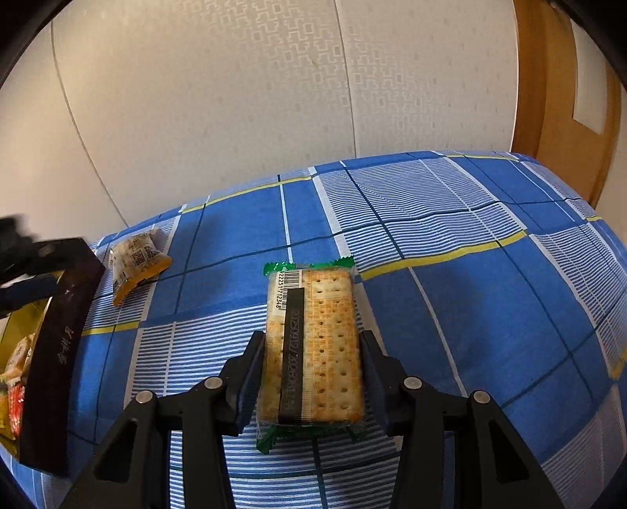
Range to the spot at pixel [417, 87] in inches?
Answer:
About 9.7 in from the camera.
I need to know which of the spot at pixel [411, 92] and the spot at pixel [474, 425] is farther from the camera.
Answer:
The spot at pixel [411, 92] is the farther one.
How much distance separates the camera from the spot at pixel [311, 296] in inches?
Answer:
About 5.0 in from the camera.
